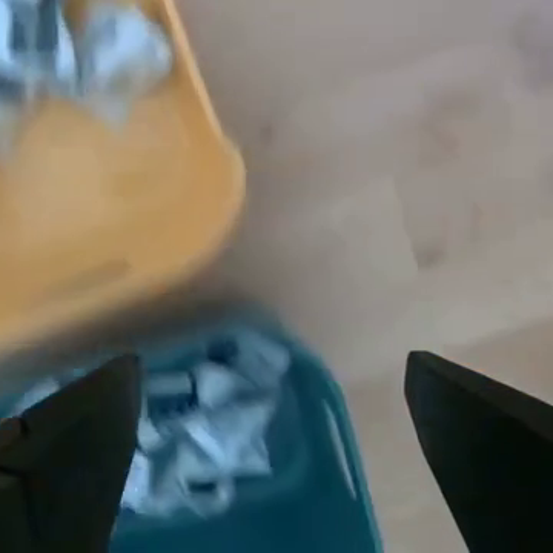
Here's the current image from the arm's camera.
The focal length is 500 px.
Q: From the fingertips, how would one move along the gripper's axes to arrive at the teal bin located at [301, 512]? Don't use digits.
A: Right by three centimetres, down by fourteen centimetres and forward by ten centimetres.
